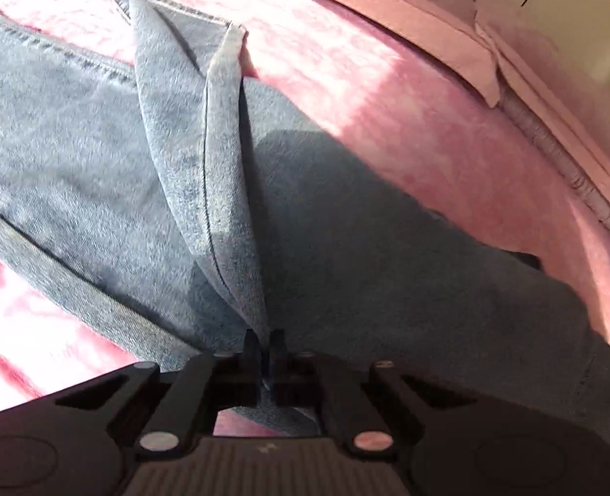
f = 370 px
Nearer to camera: the spot at <100, 350>, or the pink fluffy blanket at <323, 63>? Reply in plain English.
Answer:
The spot at <100, 350>, by the look of it.
The spot at <484, 180> is how far from the camera? Reply in plain English.
Answer:
The depth is 44.8 cm.
